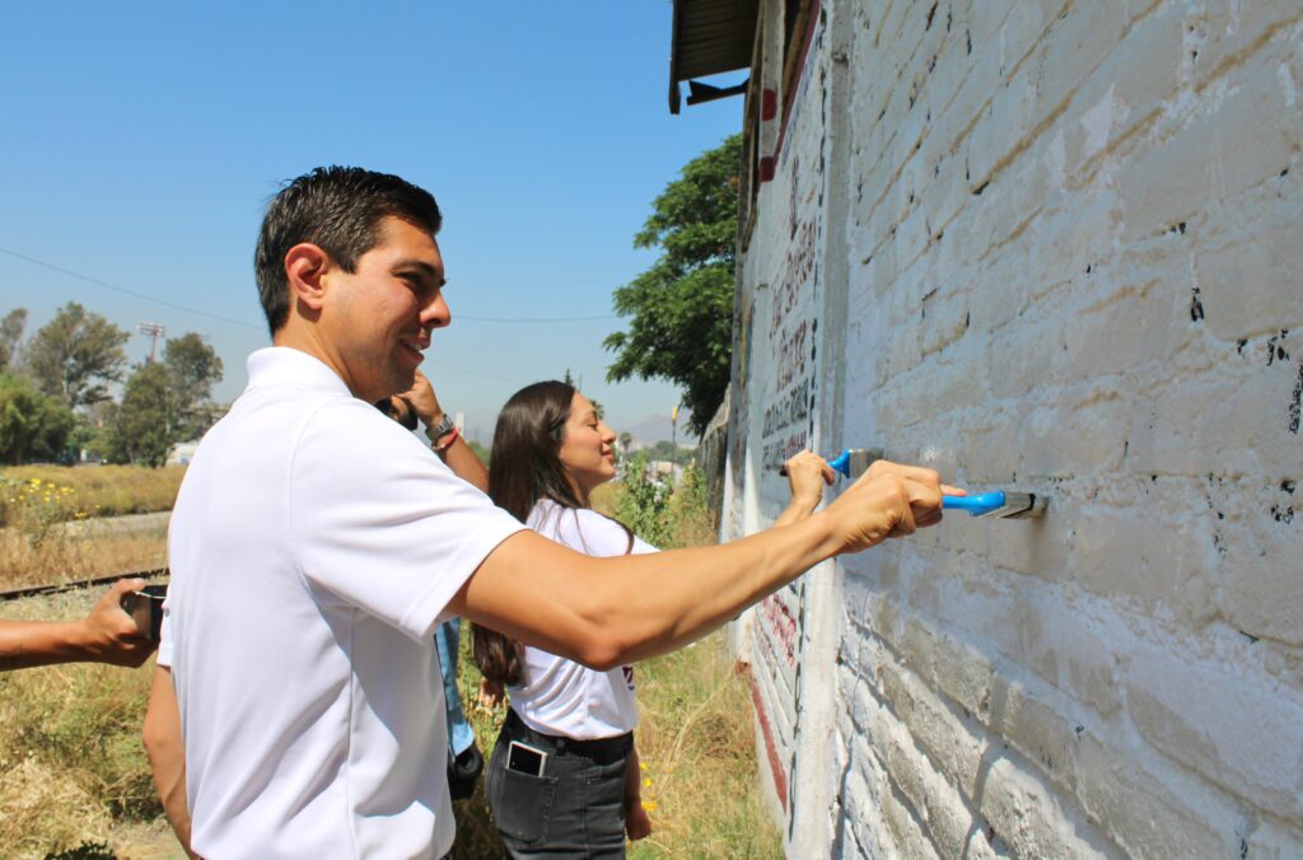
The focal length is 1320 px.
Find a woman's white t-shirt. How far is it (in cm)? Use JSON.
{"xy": [560, 677], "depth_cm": 240.2}
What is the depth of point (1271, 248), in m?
1.25
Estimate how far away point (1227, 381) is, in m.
1.31
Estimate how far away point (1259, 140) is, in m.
1.27
